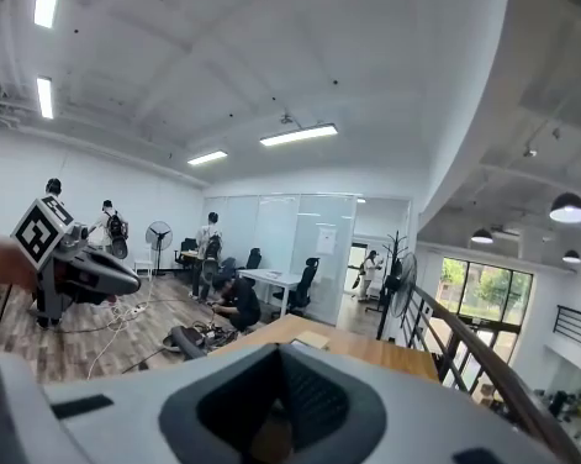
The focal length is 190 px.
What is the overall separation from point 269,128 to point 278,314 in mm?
3588

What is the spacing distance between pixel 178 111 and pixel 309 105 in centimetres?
267.0

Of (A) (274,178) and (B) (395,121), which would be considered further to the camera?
(A) (274,178)

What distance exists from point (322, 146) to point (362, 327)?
11.900 ft

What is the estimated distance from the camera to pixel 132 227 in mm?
3804

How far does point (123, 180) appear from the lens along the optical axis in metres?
3.600

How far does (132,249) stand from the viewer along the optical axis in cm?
377.4

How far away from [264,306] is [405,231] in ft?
9.334

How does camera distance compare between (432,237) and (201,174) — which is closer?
(432,237)

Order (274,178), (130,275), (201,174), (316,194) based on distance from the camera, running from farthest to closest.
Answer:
(201,174)
(274,178)
(316,194)
(130,275)

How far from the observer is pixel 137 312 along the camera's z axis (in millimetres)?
2080

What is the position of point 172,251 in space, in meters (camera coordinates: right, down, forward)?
(-3.323, 0.477, 4.653)

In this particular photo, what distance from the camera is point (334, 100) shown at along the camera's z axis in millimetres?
2693

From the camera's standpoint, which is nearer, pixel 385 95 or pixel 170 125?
pixel 385 95

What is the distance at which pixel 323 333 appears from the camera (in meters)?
1.085

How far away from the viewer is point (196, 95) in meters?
2.833

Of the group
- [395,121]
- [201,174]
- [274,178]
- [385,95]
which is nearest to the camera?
[385,95]

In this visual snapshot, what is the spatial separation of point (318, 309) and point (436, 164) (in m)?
2.933

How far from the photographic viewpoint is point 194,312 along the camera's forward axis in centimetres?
259.2

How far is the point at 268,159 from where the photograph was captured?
14.202ft

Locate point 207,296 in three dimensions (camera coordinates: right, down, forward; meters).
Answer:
(-1.675, 1.290, 3.405)

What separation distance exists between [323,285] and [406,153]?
2796 mm

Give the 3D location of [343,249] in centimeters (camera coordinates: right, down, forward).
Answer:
(94.6, 30.8, 323.9)
